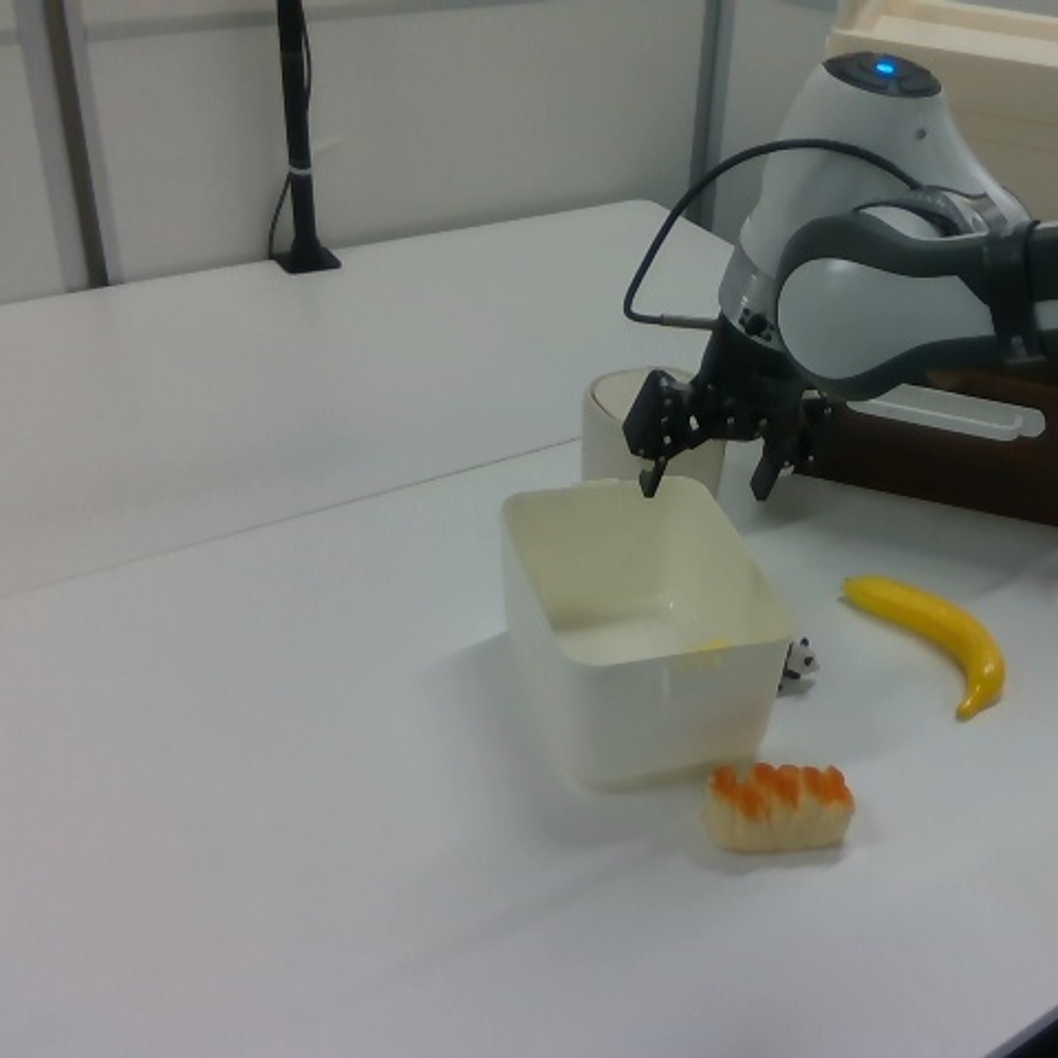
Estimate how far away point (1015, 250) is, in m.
0.649
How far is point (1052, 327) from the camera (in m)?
0.653
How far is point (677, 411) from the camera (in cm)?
95.6
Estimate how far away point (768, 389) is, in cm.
89.3
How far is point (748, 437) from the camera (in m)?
0.961
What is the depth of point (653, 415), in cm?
92.0
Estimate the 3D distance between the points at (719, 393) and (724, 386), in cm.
2.0
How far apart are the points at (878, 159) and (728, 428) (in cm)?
23.4
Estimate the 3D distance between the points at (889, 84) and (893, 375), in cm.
17.2
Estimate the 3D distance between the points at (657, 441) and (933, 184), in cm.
28.1
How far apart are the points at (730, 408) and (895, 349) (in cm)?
24.6
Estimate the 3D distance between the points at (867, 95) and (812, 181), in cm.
5.9
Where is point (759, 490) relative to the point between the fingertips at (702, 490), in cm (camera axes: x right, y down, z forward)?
4.3, 0.0, 0.7
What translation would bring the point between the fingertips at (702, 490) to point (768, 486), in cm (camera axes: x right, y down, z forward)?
4.9, -0.3, -0.1
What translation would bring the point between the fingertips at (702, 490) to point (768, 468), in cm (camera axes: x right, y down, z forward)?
4.9, -1.6, -0.6
